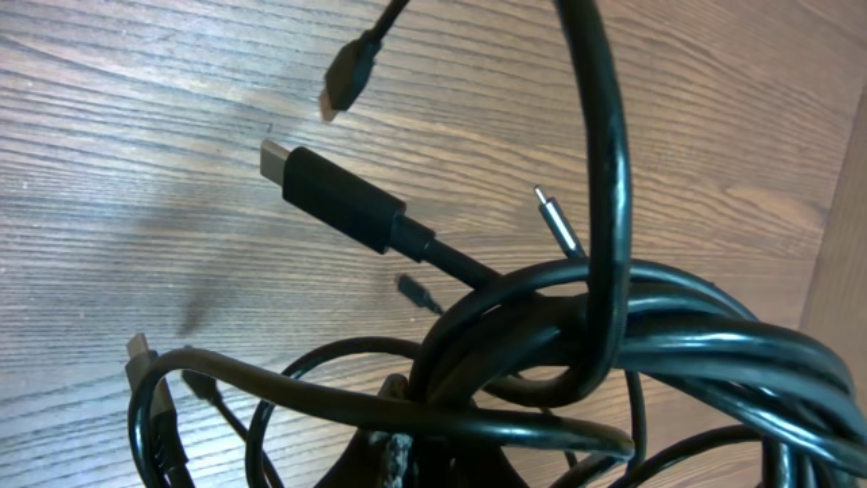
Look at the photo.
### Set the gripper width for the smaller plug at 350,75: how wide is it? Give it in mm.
around 22 millimetres

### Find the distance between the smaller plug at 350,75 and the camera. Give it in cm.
around 27.1 centimetres

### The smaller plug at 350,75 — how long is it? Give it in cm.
around 6.2 centimetres

